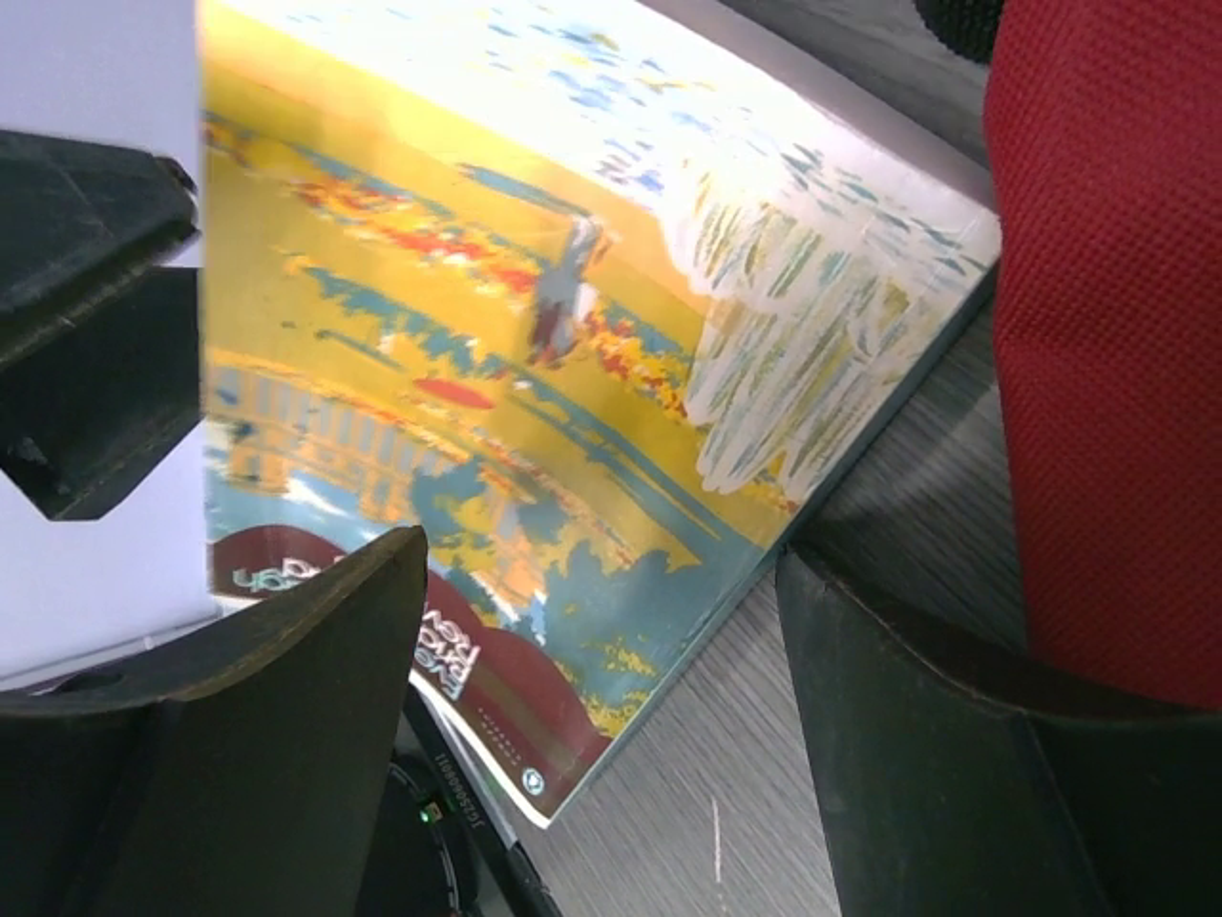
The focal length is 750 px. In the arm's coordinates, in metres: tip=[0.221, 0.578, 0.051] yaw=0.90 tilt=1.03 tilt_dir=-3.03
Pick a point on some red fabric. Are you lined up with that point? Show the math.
Red fabric: at (1093, 300)
Going straight down, the gripper lands at: (599, 548)
Error right in the picture ≈ 0.078 m
Error up in the picture ≈ 0.050 m
Picture right, in the arm's axes = (cos(yaw), sin(yaw)) = (cos(0.90), sin(0.90)) = (0.622, 0.783)
Picture up, in the arm's axes = (-sin(yaw), cos(yaw)) = (-0.783, 0.622)
Move = error right * picture right + error up * picture up = 0.078 * (0.622, 0.783) + 0.050 * (-0.783, 0.622) = (0.009, 0.092) m
Target = tip + move = (0.221, 0.578) + (0.009, 0.092) = (0.230, 0.670) m
Distance to move = sqrt(0.009^2 + 0.092^2) = 0.092 m
Lined up (within 0.02 m)? 0.092 >= 0.02, so no
